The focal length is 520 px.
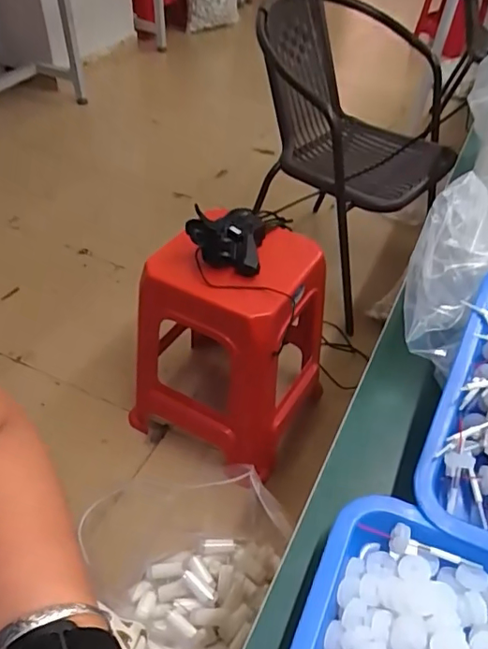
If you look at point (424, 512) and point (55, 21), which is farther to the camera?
point (55, 21)

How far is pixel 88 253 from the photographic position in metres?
1.802

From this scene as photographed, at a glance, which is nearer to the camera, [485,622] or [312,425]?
[485,622]

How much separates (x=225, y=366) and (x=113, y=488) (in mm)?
483

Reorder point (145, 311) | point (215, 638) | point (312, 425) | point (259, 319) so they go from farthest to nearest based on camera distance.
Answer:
point (312, 425) → point (145, 311) → point (259, 319) → point (215, 638)

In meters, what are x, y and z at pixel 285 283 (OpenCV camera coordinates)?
(0.090, -0.084, 1.176)

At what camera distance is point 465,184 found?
0.441 metres

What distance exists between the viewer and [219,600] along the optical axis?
2.011 ft

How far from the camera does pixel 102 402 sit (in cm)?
137.5

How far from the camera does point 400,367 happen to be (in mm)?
510

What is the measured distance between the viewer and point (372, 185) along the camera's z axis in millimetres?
1762

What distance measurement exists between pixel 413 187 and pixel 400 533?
1446 millimetres

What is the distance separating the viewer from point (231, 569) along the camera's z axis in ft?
2.128

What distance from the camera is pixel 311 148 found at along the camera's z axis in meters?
1.682

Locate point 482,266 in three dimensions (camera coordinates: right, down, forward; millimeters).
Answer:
(220, -50, 497)

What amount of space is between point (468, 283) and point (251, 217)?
0.637 m

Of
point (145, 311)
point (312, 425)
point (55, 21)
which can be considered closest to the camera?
point (145, 311)

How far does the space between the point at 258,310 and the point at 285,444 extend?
678mm

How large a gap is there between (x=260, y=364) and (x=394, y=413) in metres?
0.580

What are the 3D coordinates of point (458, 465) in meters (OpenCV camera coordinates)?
(0.157, 0.104, 0.374)

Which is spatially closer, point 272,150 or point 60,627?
point 60,627

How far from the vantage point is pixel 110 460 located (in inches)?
48.35

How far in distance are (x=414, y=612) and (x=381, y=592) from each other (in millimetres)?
23
